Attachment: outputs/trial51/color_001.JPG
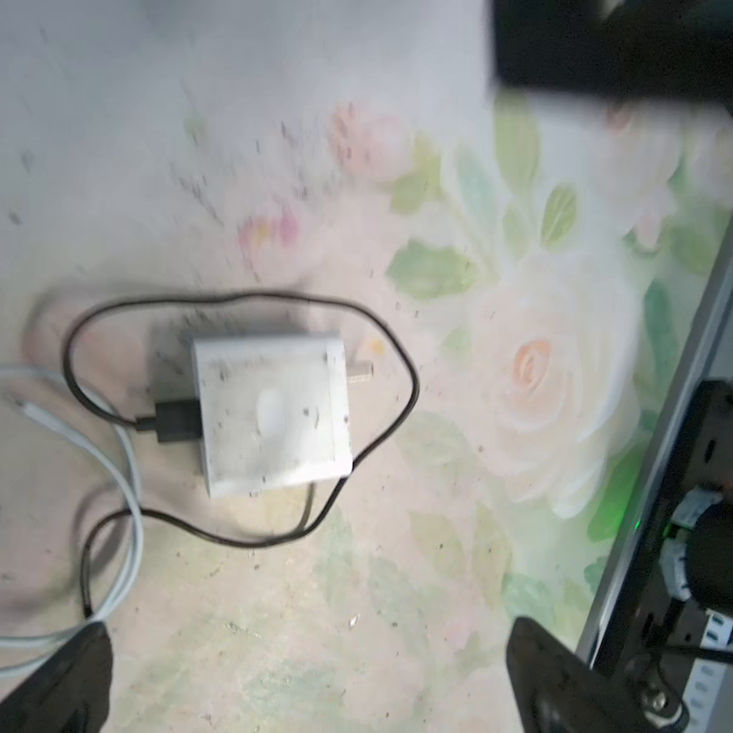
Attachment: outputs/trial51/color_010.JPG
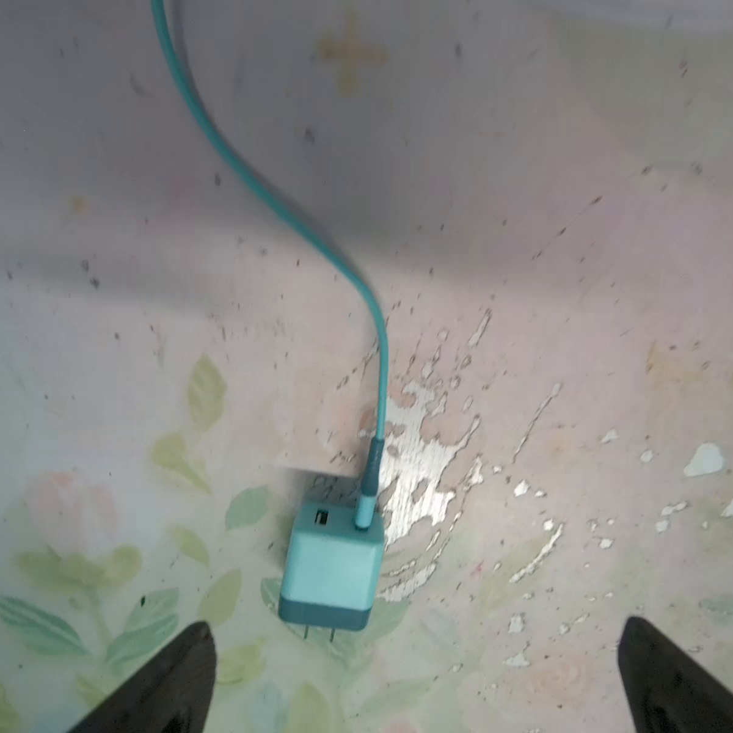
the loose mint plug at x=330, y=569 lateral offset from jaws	left by 3.6 centimetres
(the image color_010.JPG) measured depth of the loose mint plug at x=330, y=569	17.2 centimetres
